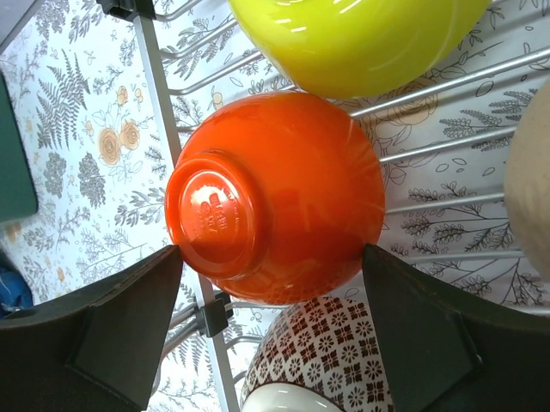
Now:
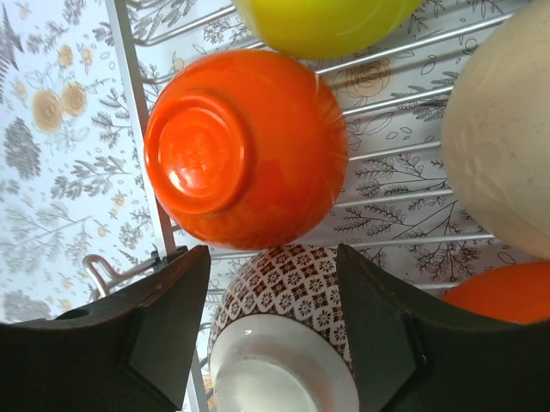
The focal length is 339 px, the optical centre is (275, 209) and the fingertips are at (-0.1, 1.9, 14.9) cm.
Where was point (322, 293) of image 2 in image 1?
[356, 364]
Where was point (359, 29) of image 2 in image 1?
[397, 61]
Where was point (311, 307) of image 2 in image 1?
[342, 382]
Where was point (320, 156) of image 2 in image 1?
[351, 204]
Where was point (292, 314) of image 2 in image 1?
[320, 389]
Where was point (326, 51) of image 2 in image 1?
[357, 90]
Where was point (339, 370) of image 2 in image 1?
out of view
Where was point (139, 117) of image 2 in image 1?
[173, 162]
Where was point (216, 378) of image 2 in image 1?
out of view
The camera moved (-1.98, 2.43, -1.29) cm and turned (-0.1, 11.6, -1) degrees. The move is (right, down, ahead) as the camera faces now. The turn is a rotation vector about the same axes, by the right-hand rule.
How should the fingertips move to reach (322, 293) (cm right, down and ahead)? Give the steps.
In image 1: (356, 364)
Lens distortion: small
With the camera's turn undone = (356, 364) rotated by (0.1, -11.6, 1) degrees = (283, 360)
Parallax in y = 360 - 293 = 67 px
Pixels from centre = 360 - 209 = 151 px
Depth = (focal length * move down - pixels from centre * move ahead) / parallax = (339 * 2.43 - 151 * (-1.29)) / 67 = (823.77 - (-194.79)) / 67 = 1018.56 / 67 = 15.2 cm
Right of the camera = (x - centre x) * depth / focal length = (322 - 275) * 15.2 / 339 = 2.1 cm
Down from the camera = (y - centre y) * depth / focal length = (293 - 209) * 15.2 / 339 = 3.8 cm
From the fingertips = (right, down, depth) - fingertips = (2.1, 3.8, 15.2) - (-0.1, 1.9, 14.9) = (2.2, 1.9, 0.3) cm
Between the fingers? maybe
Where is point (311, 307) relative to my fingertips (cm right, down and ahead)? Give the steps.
In image 1: (342, 382)
Lens distortion: small
With the camera's turn undone = (342, 382) rotated by (0.1, -11.6, 1) degrees = (270, 379)
Parallax in y = 379 - 307 = 72 px
Pixels from centre = 379 - 209 = 170 px
Depth = (focal length * move down - pixels from centre * move ahead) / parallax = (339 * 2.43 - 170 * (-1.29)) / 72 = (823.77 - (-219.3)) / 72 = 1043.07 / 72 = 14.5 cm
Right of the camera = (x - centre x) * depth / focal length = (311 - 275) * 14.5 / 339 = 1.5 cm
Down from the camera = (y - centre y) * depth / focal length = (307 - 209) * 14.5 / 339 = 4.2 cm
From the fingertips = (right, down, depth) - fingertips = (1.5, 4.2, 14.5) - (-0.1, 1.9, 14.9) = (1.6, 2.3, -0.4) cm
Between the fingers? maybe
